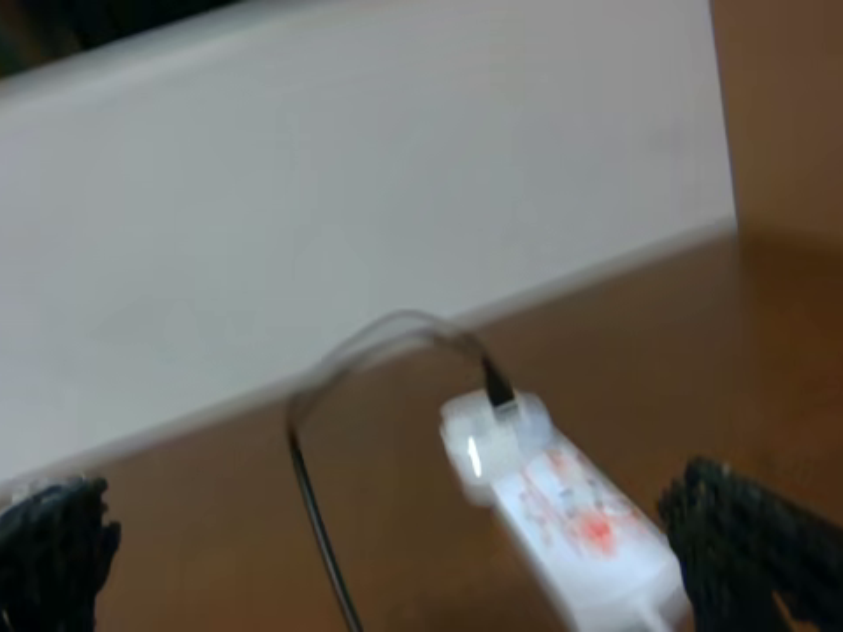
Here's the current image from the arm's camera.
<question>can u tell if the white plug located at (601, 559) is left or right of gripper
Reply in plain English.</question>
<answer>My answer: right.</answer>
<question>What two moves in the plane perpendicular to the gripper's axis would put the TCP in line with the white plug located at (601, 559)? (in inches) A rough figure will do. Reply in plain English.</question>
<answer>Go 4 in right and 6 in down.</answer>
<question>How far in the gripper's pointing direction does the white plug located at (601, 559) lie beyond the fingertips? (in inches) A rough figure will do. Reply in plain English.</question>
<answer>5 in more.</answer>
